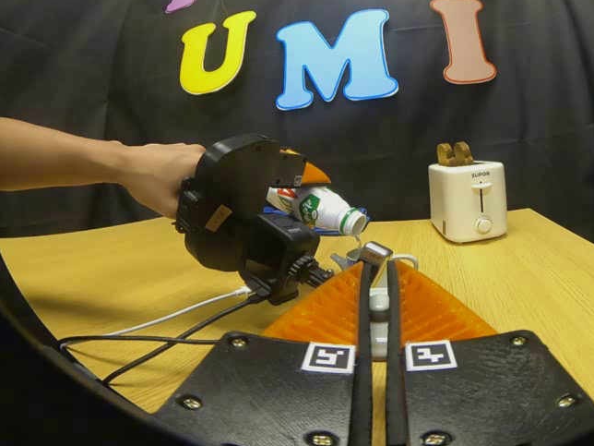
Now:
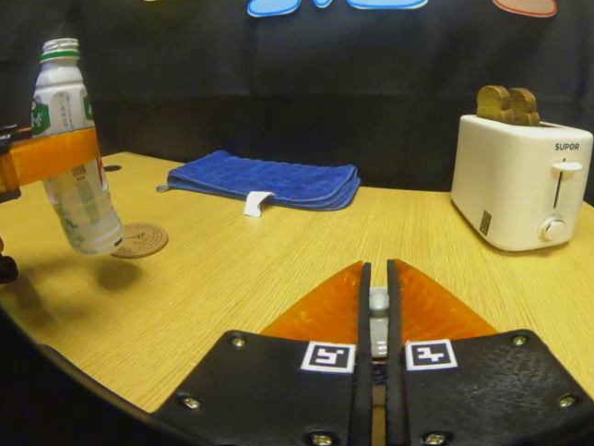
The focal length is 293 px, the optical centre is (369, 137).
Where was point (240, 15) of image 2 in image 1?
[270, 107]
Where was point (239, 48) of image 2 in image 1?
[273, 132]
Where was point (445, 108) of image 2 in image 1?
[421, 161]
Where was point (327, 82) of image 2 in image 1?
[339, 152]
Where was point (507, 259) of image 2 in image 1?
[459, 248]
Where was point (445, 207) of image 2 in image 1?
[426, 223]
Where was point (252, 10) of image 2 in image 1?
[279, 105]
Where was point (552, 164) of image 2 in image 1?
[472, 186]
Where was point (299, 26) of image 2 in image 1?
[314, 115]
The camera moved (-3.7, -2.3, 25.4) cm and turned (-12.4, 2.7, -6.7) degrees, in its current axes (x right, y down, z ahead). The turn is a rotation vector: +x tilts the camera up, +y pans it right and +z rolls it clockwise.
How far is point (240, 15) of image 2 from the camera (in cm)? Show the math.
Same point in image 1: (270, 107)
Lens distortion: too large to triangulate
Depth ≈ 51.3 cm
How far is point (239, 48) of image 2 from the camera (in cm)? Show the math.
Same point in image 1: (273, 132)
Lens distortion: too large to triangulate
Depth ≈ 53.1 cm
